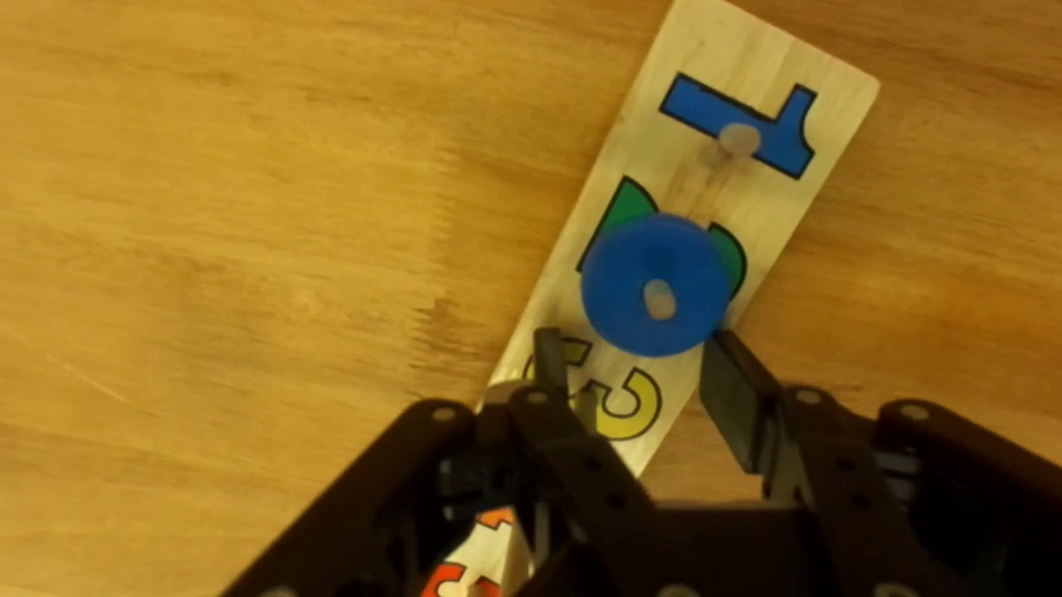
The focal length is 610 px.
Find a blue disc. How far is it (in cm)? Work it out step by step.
Location: (658, 247)
Edges: (585, 310), (722, 264)
Apparent size = sqrt((722 - 585)**2 + (310 - 264)**2) = 145 px
Real size ~ 3.7 cm
Depth = focal length * real size / apparent size = 610 * 3.7 / 145 = 15.6 cm
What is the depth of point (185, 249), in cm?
18.6
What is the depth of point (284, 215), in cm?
17.9
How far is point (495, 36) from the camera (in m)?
0.158
